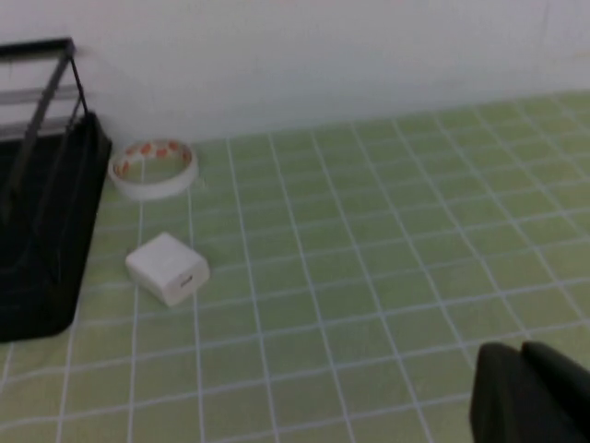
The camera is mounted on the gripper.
**Question:** If you read the photo like a line of English text, does the white block seen at (164,267) come before or after the middle?
**Answer:** before

**Question:** If the robot was trying to centre the white block seen at (164,267), did its aim overshoot to the left?
**Answer:** no

**Question:** If the tape roll were dragged vertically to the bottom of the photo, would the bottom-right quarter contain it?
**Answer:** no

**Question:** To crop the tape roll out of the photo while keeping the white block seen at (164,267), which edge should you trim from: top or bottom?
**Answer:** top

